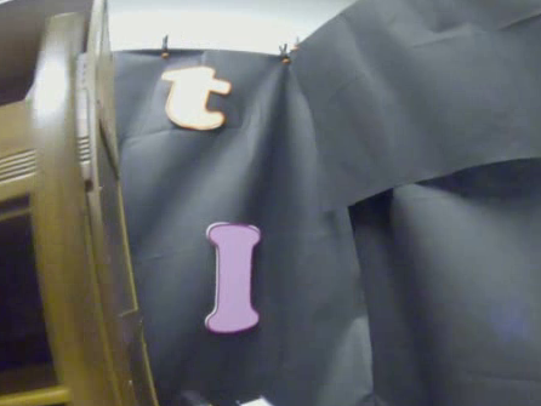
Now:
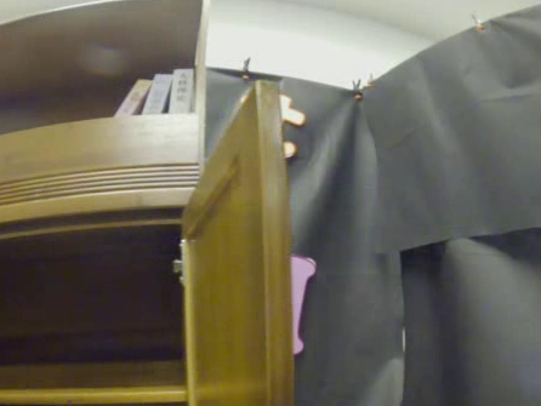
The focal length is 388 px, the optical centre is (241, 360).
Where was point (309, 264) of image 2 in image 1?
[253, 232]
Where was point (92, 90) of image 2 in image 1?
[1, 89]
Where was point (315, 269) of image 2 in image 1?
[260, 236]
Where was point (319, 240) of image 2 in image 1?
[260, 205]
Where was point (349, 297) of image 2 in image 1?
[301, 260]
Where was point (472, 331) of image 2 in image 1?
[432, 281]
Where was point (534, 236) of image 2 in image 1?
[484, 175]
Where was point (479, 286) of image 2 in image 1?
[434, 232]
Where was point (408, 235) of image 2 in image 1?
[352, 189]
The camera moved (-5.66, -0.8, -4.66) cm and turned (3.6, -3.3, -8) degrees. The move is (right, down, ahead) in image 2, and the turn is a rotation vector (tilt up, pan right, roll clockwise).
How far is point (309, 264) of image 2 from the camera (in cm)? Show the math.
In image 1: (253, 232)
Lens distortion: too large to triangulate
Depth ≈ 107.6 cm
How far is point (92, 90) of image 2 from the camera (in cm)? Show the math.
In image 1: (1, 89)
Lens distortion: too large to triangulate
Depth ≈ 67.0 cm
